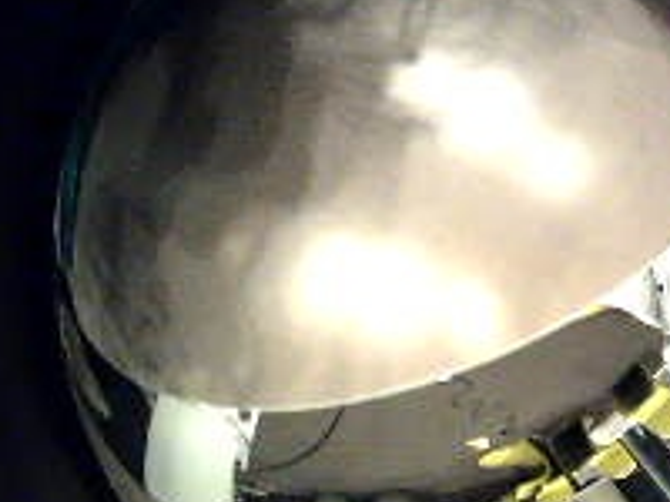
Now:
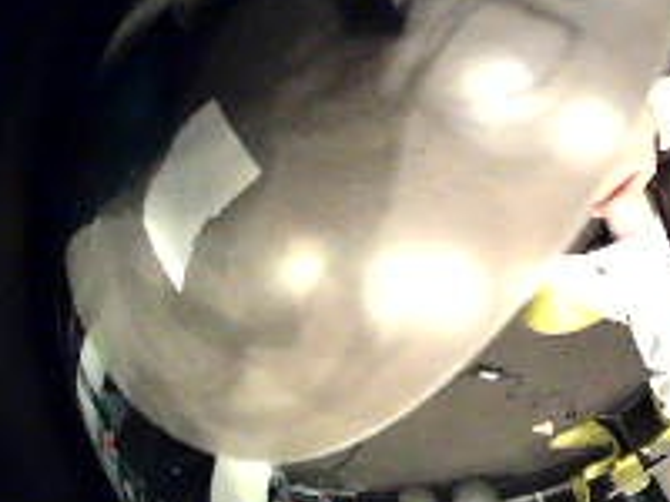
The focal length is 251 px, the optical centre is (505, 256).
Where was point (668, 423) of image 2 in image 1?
[596, 449]
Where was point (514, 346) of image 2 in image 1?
hidden
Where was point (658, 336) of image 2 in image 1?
out of view
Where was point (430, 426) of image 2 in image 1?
[363, 428]
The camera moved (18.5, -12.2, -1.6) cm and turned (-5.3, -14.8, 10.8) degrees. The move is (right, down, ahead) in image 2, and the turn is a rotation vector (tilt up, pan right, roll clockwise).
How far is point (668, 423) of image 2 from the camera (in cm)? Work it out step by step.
Same point in image 1: (596, 449)
Lens distortion: too large to triangulate
Depth by eye ≈ 202.0 cm
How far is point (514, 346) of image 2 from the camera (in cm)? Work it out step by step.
Same point in image 1: hidden, so can't triangulate
Depth by eye ≈ 123.5 cm
